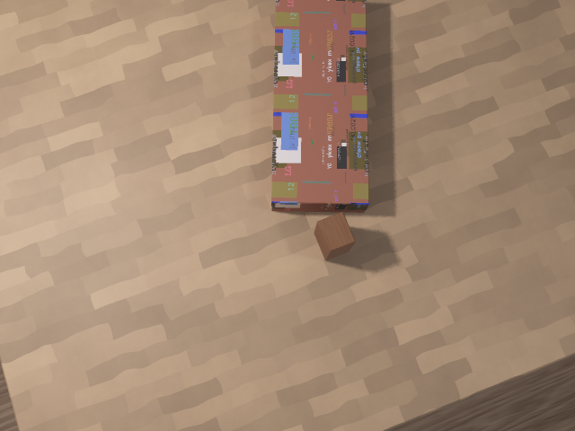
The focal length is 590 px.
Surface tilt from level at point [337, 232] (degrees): 0°
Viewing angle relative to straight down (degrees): 13°
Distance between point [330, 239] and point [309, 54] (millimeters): 203 mm
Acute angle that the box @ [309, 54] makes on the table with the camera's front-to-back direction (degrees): 2°
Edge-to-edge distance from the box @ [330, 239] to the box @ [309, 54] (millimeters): 13 mm
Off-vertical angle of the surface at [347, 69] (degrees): 90°
